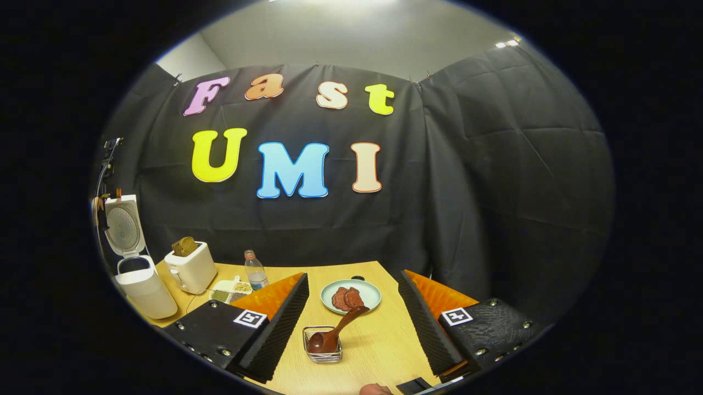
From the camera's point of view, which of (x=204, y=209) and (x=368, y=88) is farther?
(x=368, y=88)

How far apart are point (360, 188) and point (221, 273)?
0.858 m

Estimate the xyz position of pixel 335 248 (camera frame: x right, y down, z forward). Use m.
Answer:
(-0.086, 0.292, 0.912)

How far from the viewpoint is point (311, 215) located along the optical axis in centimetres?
87.9

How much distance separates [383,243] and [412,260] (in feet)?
0.698

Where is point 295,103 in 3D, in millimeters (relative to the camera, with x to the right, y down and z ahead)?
(-319, -618, 827)

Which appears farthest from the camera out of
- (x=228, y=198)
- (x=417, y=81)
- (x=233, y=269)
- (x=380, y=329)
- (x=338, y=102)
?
(x=417, y=81)

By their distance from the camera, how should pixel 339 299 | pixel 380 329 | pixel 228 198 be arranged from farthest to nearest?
pixel 228 198 > pixel 339 299 > pixel 380 329

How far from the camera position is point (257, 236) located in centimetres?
80.5

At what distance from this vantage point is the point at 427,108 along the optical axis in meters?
1.002

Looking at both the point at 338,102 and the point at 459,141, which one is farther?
the point at 338,102

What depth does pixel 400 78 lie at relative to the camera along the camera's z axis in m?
1.022

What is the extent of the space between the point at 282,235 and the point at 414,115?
1179 millimetres

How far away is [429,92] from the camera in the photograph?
0.970 m

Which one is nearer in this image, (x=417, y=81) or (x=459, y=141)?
(x=459, y=141)

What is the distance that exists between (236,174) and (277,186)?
0.781 feet

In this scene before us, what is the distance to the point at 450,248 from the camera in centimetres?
77.7

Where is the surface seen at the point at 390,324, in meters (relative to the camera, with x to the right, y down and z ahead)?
(0.110, 0.397, 0.368)

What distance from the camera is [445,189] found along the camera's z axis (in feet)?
2.816

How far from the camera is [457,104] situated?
761 millimetres

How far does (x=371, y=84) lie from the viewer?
96.3 centimetres

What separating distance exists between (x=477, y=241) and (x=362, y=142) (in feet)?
2.799

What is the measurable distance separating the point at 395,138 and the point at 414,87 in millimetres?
624
